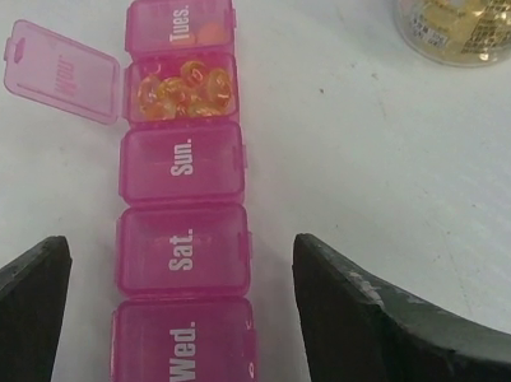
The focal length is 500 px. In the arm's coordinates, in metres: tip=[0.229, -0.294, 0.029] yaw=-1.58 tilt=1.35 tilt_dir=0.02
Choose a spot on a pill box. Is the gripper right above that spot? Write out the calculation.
Pill box: at (184, 352)
Where the gripper would land: (179, 246)
Gap right in the picture ≈ 0.001 m
Gap up in the picture ≈ -0.031 m
Picture right, in the arm's axes = (cos(yaw), sin(yaw)) = (cos(-1.58), sin(-1.58)) = (-0.009, -1.000)
Picture up, in the arm's axes = (-sin(yaw), cos(yaw)) = (1.000, -0.009)
Move = gap right · picture right + gap up · picture up = 0.001 · (-0.009, -1.000) + (-0.031) · (1.000, -0.009) = (-0.031, -0.001) m
Goal = tip + move = (0.229, -0.294) + (-0.031, -0.001) = (0.198, -0.295) m
Length of the move = √((-0.031)² + (-0.001)²) = 0.031 m
Lined up (within 0.02 m)? 0.031 ≥ 0.02, so no
